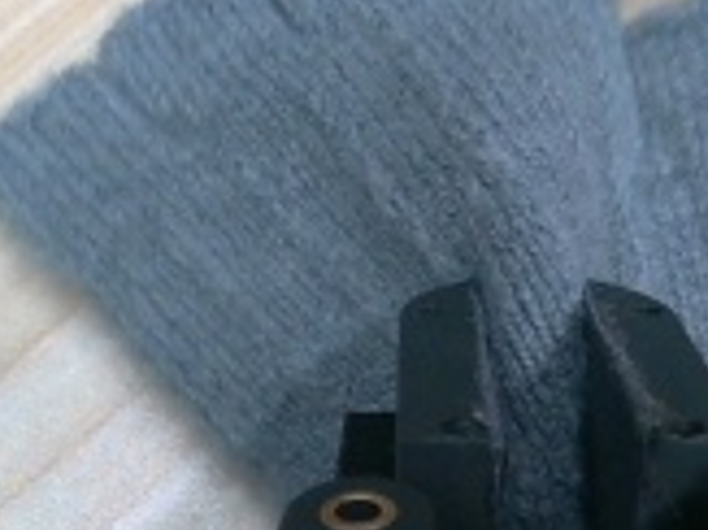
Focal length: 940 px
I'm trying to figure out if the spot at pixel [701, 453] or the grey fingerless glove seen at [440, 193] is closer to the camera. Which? spot at pixel [701, 453]
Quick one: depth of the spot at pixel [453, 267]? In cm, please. 10.3
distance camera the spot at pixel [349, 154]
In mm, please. 112
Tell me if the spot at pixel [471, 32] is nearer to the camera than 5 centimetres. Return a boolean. false
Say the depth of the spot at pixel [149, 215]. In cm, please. 11.2
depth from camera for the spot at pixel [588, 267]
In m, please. 0.101
